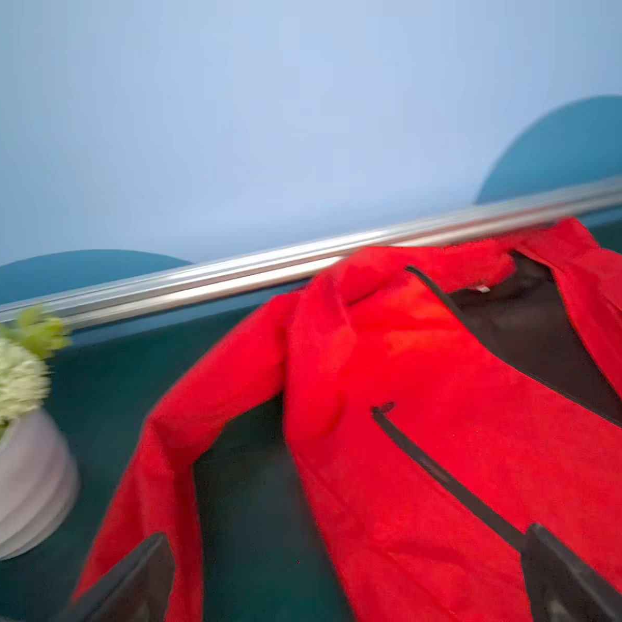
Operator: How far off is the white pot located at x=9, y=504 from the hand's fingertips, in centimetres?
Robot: Approximately 29.7 cm.
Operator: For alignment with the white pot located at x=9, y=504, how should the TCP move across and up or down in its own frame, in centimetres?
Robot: The in-plane displacement from the gripper axis to the white pot located at x=9, y=504 amounts to 24.2 cm left and 12.6 cm down.
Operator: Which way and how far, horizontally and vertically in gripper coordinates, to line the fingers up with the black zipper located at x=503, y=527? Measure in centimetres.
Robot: The gripper should go 13.7 cm right and 17.3 cm down.
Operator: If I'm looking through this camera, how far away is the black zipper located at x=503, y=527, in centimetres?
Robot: That's 29.0 cm.
